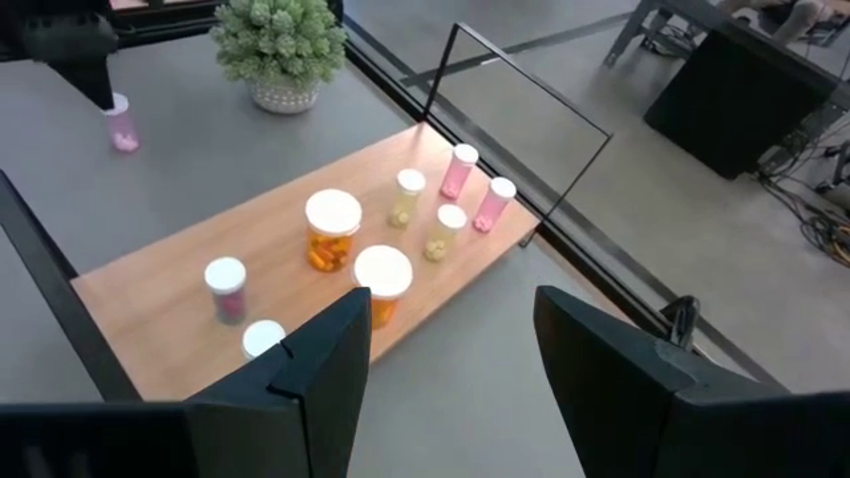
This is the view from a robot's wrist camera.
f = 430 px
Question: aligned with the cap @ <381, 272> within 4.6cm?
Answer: No

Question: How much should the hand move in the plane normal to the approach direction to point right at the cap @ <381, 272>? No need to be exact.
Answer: 4cm left and 8cm down

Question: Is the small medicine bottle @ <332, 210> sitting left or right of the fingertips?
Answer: Left

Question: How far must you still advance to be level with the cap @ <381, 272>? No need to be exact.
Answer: 20cm

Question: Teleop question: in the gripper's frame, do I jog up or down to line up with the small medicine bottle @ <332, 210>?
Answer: Down

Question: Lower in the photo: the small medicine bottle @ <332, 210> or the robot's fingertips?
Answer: The robot's fingertips

